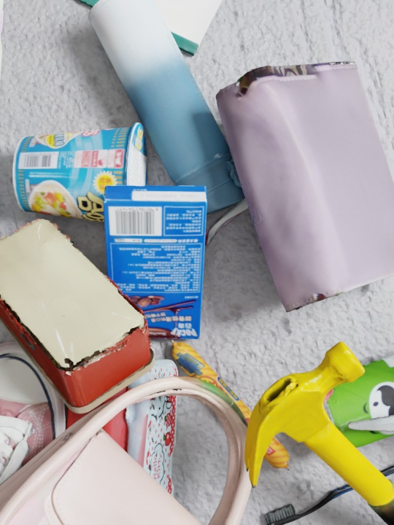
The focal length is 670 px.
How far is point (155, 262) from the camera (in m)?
0.58
